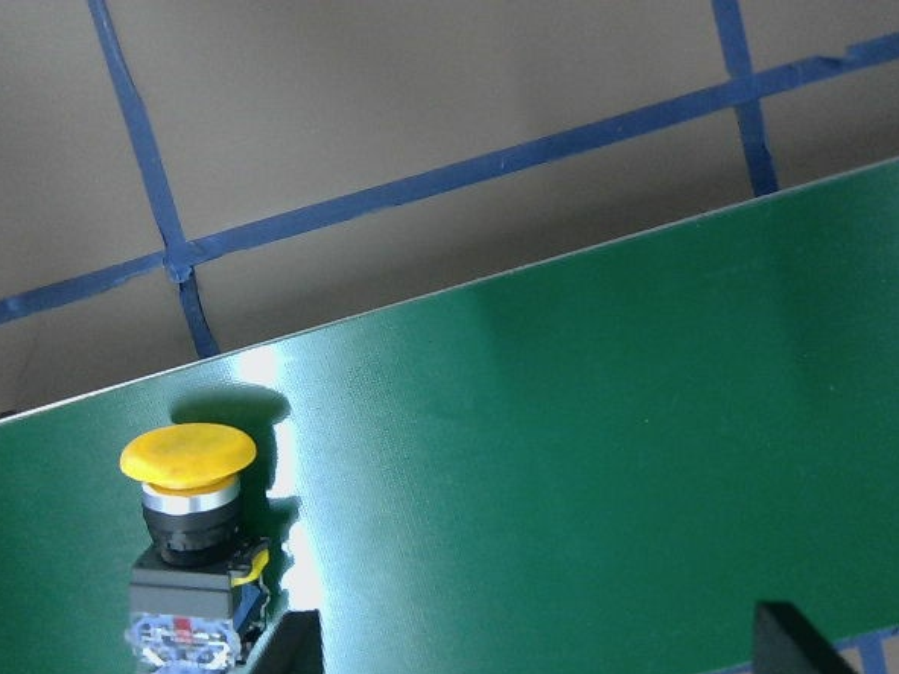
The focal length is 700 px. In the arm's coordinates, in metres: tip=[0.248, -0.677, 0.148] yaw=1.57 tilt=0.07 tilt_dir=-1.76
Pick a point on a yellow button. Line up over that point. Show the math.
Yellow button: at (181, 457)
Going straight down, the gripper lands at: (533, 522)
Offset right in the picture ≈ -0.112 m
Offset up in the picture ≈ 0.026 m
Picture right, in the arm's axes = (cos(yaw), sin(yaw)) = (cos(1.57), sin(1.57)) = (0.001, 1.000)
Picture up, in the arm's axes = (-sin(yaw), cos(yaw)) = (-1.000, 0.001)
Move = offset right × picture right + offset up × picture up = -0.112 × (0.001, 1.000) + 0.026 × (-1.000, 0.001) = (-0.026, -0.112) m
Goal = tip + move = (0.248, -0.677) + (-0.026, -0.112) = (0.222, -0.789) m
Length of the move = √((-0.026)² + (-0.112)²) = 0.115 m
Lined up before moving (within 0.02 m)? 0.115 ≥ 0.02, so no
